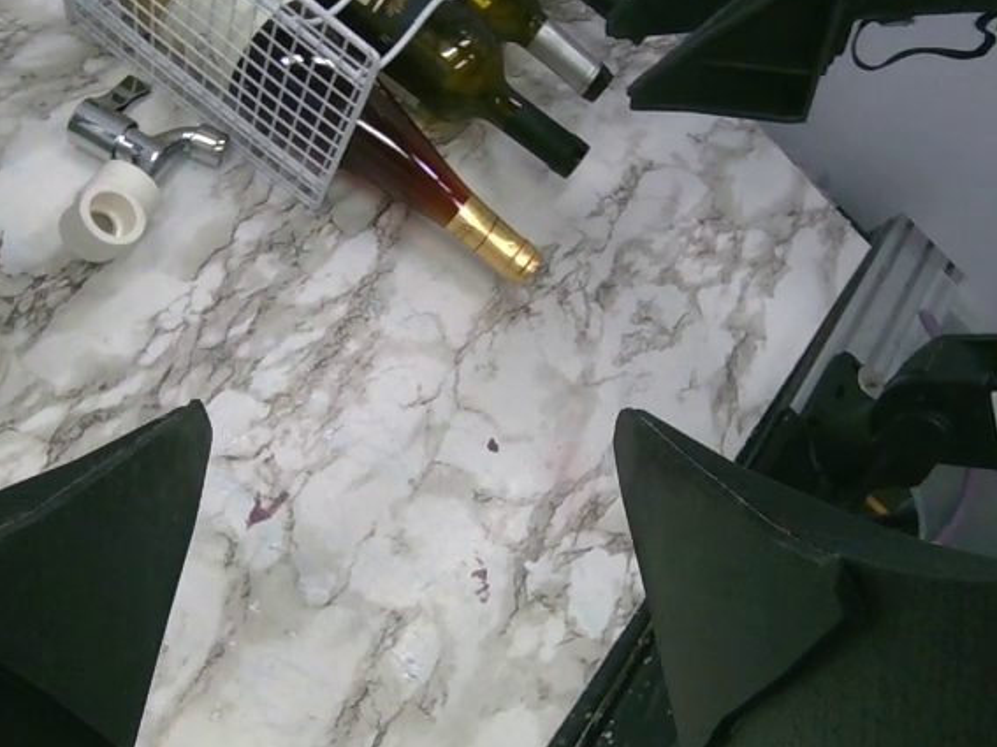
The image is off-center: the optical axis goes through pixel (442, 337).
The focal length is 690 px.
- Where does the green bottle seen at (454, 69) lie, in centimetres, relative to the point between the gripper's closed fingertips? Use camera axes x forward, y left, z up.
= (31.2, -1.5, 19.8)
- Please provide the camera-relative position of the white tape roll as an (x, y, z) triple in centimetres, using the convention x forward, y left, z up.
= (36.2, 16.9, 7.4)
